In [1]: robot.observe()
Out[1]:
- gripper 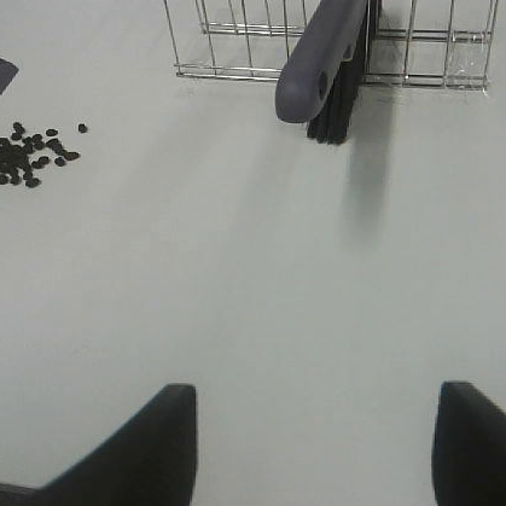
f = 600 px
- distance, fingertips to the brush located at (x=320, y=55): 29.9 centimeters
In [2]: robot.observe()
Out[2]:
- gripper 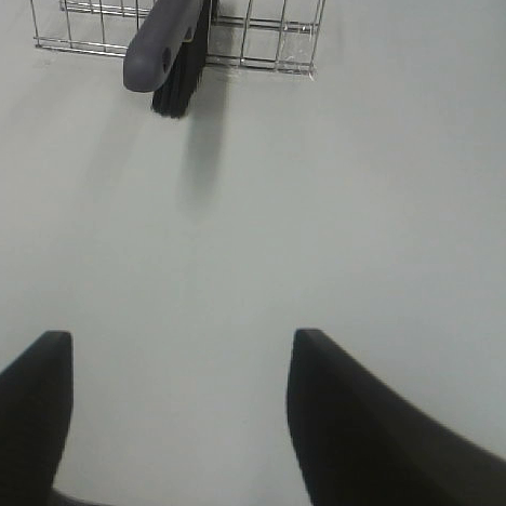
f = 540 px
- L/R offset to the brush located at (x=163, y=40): left by 0.5 centimeters
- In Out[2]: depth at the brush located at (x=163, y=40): 36.3 centimeters
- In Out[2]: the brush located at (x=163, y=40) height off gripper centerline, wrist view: up by 6.0 centimeters
